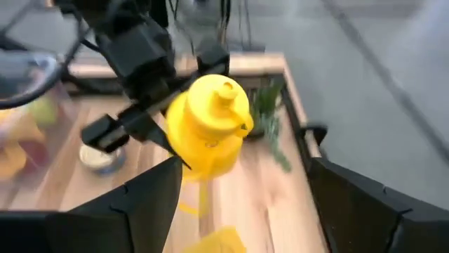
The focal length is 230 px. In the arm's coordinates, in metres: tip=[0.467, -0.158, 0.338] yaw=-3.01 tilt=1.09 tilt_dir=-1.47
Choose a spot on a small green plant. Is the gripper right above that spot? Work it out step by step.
Small green plant: at (270, 115)
Where the gripper would land: below the picture
Gap right in the picture: about 0.100 m
Gap up in the picture: about 0.285 m
Picture right, in the arm's axes = (cos(yaw), sin(yaw)) = (cos(-3.01), sin(-3.01)) = (-0.991, -0.131)
Picture up, in the arm's axes = (-sin(yaw), cos(yaw)) = (0.131, -0.991)
Move = gap right * picture right + gap up * picture up = 0.100 * (-0.991, -0.131) + 0.285 * (0.131, -0.991) = (-0.062, -0.296) m
Goal = tip + move = (0.467, -0.158) + (-0.062, -0.296) = (0.405, -0.454) m
Length of the move = sqrt((-0.062)^2 + (-0.296)^2) = 0.302 m
Lined up (within 0.02 m)? 0.302 >= 0.02, so no
